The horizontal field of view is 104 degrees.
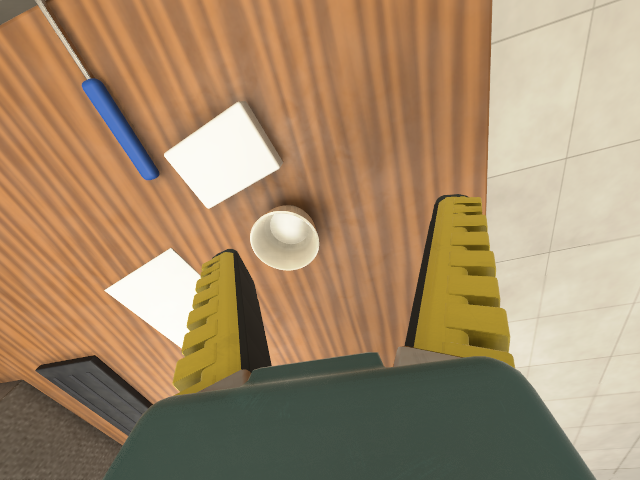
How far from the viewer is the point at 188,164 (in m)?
0.334

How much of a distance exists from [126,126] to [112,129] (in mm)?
17

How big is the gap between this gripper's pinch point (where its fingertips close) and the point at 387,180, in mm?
257

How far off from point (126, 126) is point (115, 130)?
14mm

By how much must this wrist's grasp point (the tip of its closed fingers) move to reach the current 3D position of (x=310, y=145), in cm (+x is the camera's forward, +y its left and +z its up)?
(20.3, 2.1, 13.3)

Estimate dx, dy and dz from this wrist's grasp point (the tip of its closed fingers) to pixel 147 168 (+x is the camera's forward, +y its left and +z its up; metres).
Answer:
(0.213, 0.252, 0.104)

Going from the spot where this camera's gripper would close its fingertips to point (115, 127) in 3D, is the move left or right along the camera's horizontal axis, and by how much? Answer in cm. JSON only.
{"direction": "left", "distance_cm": 27.5}

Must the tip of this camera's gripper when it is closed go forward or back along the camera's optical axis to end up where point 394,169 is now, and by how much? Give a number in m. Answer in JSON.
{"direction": "forward", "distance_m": 0.214}

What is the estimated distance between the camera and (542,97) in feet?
3.143

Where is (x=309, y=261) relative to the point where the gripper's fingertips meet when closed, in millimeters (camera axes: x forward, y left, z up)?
(234, 24, -29)

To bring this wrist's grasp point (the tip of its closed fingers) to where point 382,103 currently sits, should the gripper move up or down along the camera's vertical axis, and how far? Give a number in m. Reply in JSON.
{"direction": "up", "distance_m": 0.175}

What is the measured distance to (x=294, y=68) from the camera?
30.0 cm

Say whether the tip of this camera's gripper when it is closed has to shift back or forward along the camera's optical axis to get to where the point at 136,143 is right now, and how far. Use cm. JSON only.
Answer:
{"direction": "forward", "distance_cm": 20.0}

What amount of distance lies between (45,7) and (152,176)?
0.640 feet

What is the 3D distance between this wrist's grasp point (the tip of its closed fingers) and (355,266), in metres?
0.312

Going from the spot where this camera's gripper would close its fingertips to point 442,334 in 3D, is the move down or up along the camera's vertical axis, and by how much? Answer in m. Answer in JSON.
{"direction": "down", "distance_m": 0.019}

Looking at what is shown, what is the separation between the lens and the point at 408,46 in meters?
0.284

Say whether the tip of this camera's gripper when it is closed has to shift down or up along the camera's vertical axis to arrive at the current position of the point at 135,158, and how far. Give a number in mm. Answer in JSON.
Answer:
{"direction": "up", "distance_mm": 116}

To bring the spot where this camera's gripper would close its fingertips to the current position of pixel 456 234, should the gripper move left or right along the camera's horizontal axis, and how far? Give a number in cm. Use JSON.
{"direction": "right", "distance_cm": 4.2}

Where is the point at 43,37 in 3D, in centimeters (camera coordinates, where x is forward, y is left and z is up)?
(29.5, 32.7, 24.0)
